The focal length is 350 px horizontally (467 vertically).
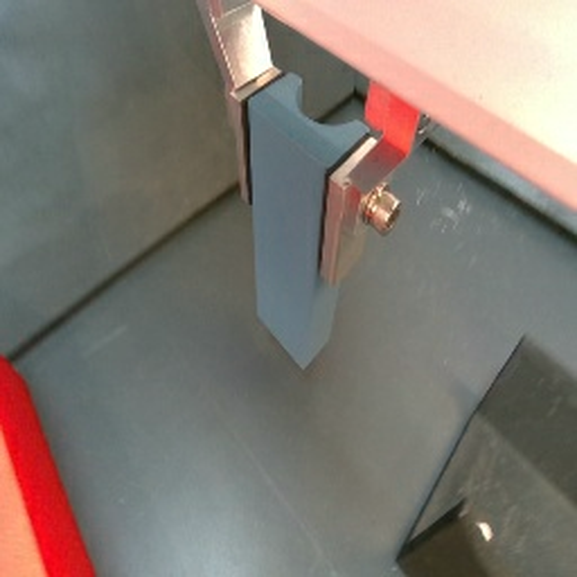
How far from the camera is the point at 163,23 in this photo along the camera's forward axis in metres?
0.25

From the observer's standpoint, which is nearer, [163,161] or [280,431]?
[280,431]

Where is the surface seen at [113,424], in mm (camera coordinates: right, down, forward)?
(-95, 58, 198)

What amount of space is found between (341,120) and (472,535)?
0.29m

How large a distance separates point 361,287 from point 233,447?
117mm

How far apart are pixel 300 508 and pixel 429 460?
0.238 feet

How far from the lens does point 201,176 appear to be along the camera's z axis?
0.27 m

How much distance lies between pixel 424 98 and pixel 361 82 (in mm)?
304

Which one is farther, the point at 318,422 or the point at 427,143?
the point at 427,143

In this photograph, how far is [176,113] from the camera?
0.836ft

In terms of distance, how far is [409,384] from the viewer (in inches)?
8.29

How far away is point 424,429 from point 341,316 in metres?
0.07

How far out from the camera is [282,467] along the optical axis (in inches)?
7.39

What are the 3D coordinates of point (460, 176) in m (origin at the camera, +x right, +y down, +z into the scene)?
(0.154, -0.072, 0.299)

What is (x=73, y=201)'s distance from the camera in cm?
22.3

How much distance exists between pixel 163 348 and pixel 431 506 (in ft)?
0.54

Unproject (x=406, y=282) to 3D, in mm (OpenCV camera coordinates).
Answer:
(88, -3, 246)

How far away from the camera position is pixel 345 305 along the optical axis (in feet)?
0.78

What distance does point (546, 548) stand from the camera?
0.542 ft

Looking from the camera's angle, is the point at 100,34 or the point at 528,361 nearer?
the point at 528,361

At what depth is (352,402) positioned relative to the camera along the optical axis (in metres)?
0.20

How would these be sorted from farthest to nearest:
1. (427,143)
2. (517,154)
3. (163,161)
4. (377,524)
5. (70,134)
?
(427,143) → (163,161) → (70,134) → (377,524) → (517,154)

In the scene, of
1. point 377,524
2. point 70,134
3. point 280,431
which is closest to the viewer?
point 377,524
